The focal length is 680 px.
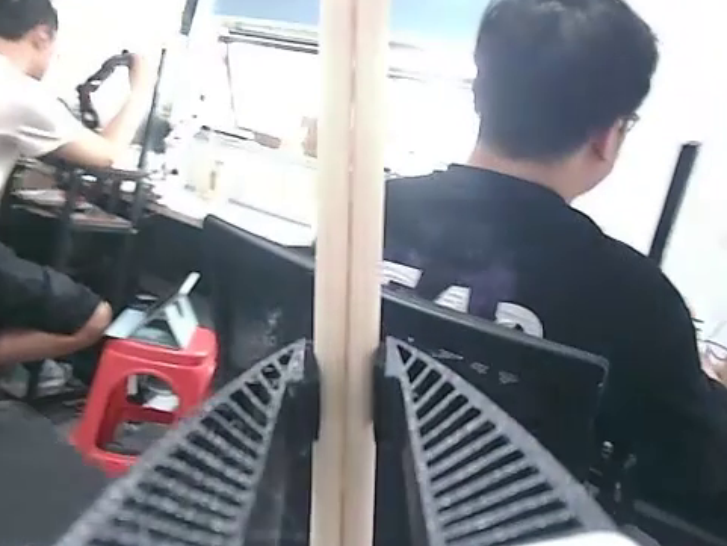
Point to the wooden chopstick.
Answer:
(352, 114)

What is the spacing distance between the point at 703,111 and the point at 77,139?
161.9cm

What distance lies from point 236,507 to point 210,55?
2.476 metres

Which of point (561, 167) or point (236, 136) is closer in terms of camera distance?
point (561, 167)

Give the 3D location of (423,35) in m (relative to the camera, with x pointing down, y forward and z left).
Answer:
(-0.745, 2.117, -0.190)

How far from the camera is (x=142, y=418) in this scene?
1689 millimetres

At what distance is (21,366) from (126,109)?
0.722 m

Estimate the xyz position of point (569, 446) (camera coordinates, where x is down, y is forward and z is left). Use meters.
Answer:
(0.143, 0.569, -0.169)

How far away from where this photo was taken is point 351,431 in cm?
13.1

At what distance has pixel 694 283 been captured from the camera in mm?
1828

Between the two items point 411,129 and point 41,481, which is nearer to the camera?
point 41,481

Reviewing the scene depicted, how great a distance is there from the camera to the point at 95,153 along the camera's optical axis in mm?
1751

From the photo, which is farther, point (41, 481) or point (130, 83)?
point (130, 83)

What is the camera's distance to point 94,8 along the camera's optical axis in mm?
2371

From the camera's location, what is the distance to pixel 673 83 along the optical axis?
5.990ft

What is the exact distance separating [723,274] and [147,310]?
4.814 ft

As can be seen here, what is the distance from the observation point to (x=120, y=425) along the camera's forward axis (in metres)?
1.656

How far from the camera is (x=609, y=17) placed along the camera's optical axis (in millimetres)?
684
